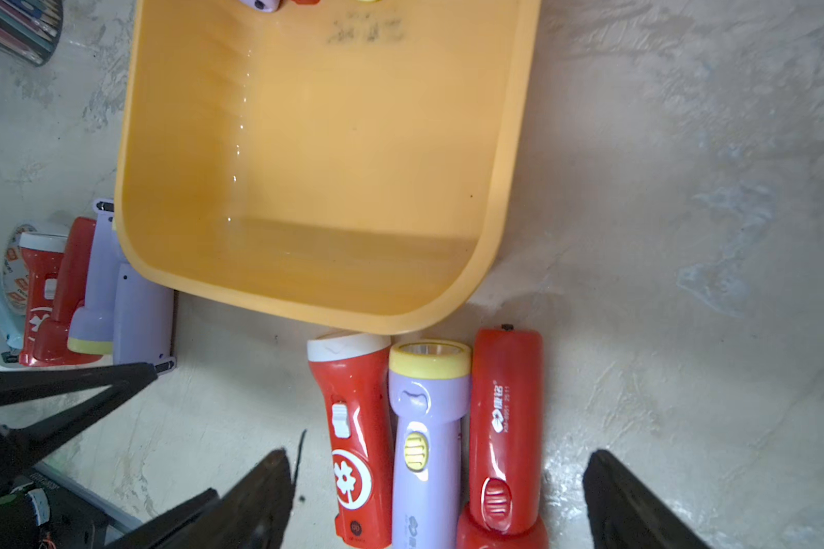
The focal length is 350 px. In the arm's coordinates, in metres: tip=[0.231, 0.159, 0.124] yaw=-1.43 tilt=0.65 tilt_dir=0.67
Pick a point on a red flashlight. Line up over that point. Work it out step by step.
Red flashlight: at (502, 546)
Spot straight below the gripper: (499, 405)
Offset right in the image ≈ 0.000 m
Offset up in the image ≈ -0.062 m
Image right, in the arm's axes = (cos(yaw), sin(yaw)) = (cos(-1.43), sin(-1.43)) = (0.140, -0.990)
Image up, in the arm's axes = (-sin(yaw), cos(yaw)) = (0.990, 0.140)
Move = offset right * image right + offset up * image up = 0.000 * (0.140, -0.990) + (-0.062) * (0.990, 0.140) = (-0.061, -0.009) m
Goal = tip + move = (0.231, 0.159) + (-0.061, -0.009) = (0.170, 0.150) m
Distance to move = sqrt((-0.061)^2 + (-0.009)^2) = 0.062 m
Lined up already (within 0.02 m)? 0.062 >= 0.02, so no
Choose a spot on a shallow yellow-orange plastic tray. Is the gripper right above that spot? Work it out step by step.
Shallow yellow-orange plastic tray: at (319, 141)
Spot straight below the gripper: (499, 405)
Offset right in the image ≈ -0.136 m
Offset up in the image ≈ 0.158 m
Image right, in the arm's axes = (cos(yaw), sin(yaw)) = (cos(-1.43), sin(-1.43)) = (0.140, -0.990)
Image up, in the arm's axes = (-sin(yaw), cos(yaw)) = (0.990, 0.140)
Move = offset right * image right + offset up * image up = -0.136 * (0.140, -0.990) + 0.158 * (0.990, 0.140) = (0.137, 0.157) m
Goal = tip + move = (0.231, 0.159) + (0.137, 0.157) = (0.368, 0.316) m
Distance to move = sqrt(0.137^2 + 0.157^2) = 0.208 m
Lined up (within 0.02 m)? 0.208 >= 0.02, so no
